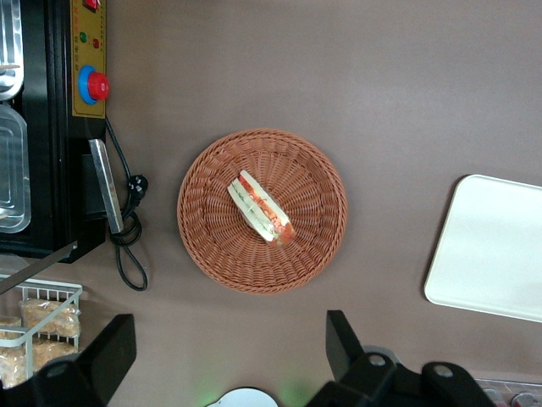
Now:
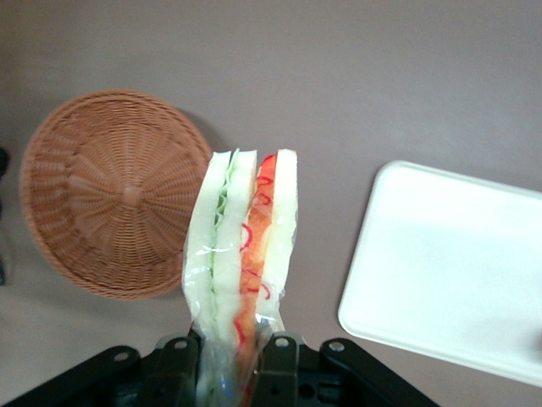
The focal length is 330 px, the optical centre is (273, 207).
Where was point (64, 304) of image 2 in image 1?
[198, 301]
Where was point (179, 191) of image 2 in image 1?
[302, 204]
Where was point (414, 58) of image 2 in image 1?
[489, 93]
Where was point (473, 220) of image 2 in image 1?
[527, 215]
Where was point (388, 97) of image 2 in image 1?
[468, 124]
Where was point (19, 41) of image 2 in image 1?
[156, 84]
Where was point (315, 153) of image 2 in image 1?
[410, 169]
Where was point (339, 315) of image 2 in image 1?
[424, 290]
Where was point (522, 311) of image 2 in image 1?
out of view
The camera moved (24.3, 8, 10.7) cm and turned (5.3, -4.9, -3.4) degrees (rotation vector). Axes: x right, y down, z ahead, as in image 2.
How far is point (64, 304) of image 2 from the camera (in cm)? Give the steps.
In image 1: (198, 301)
Lens distortion: small
Without the rotation = (198, 301) rotated by (-5.3, 4.9, 3.4) degrees = (219, 329)
Parallax in x = 219 - 64 = 155 px
Pixels from centre = 219 - 273 = -54 px
Depth = (focal length * move right - pixels from centre * move ahead) / parallax = (330 * 24.3 - (-54) * 10.7) / 155 = (8019 - (-577.8)) / 155 = 8596.8 / 155 = 55.5 cm
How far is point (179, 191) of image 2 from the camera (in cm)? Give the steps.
In image 1: (302, 204)
Lens distortion: small
Without the rotation = (302, 204) rotated by (-5.3, 4.9, 3.4) degrees = (330, 237)
Parallax in x = 330 - 179 = 151 px
Pixels from centre = 330 - 273 = 57 px
Depth = (focal length * move right - pixels from centre * move ahead) / parallax = (330 * 24.3 - 57 * 10.7) / 151 = (8019 - 609.9) / 151 = 7409.1 / 151 = 49.1 cm
